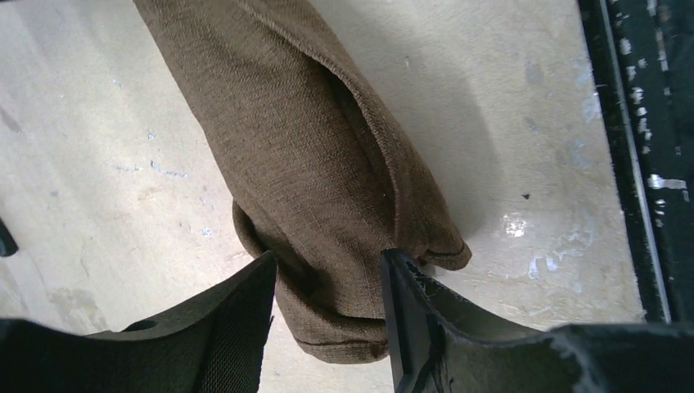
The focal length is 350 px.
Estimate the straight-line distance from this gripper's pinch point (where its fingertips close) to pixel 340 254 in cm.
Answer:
1.2

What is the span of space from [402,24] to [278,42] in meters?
0.052

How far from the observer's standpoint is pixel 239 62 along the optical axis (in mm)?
151

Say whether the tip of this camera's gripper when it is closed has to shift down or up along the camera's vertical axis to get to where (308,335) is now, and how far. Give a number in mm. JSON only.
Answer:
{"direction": "down", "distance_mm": 43}

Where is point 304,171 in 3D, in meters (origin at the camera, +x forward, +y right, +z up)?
(0.154, -0.021, 0.012)

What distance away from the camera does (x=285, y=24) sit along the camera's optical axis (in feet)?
0.458

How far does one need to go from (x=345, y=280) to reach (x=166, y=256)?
0.166 metres

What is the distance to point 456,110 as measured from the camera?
0.152 meters

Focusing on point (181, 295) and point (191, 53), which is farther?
point (181, 295)

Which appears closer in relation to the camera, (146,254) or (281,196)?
(281,196)

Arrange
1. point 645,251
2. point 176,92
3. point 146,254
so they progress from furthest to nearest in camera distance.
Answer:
point 146,254, point 176,92, point 645,251

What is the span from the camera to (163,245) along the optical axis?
10.08 inches

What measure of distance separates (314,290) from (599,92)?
14.6 cm

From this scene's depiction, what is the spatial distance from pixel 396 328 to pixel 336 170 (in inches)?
2.66

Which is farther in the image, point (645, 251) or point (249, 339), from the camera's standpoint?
point (645, 251)

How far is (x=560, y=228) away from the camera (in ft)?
0.502

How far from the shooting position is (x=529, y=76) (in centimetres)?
13.7

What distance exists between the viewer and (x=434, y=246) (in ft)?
0.523

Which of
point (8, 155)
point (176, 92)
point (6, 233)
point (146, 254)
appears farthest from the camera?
point (6, 233)

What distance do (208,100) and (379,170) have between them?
8.5 cm

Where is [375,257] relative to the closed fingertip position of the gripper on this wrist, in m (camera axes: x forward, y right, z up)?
(0.009, 0.018, -0.001)

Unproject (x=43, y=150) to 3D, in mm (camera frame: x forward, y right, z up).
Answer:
(270, -240, 39)

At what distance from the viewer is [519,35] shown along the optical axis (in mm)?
134

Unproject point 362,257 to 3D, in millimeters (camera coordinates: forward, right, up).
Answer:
(158, 5, -26)

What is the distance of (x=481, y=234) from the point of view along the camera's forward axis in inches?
6.57

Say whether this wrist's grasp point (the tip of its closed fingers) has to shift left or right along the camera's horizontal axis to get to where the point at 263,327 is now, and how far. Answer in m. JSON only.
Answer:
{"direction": "left", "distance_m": 0.023}

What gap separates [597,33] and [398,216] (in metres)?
0.098
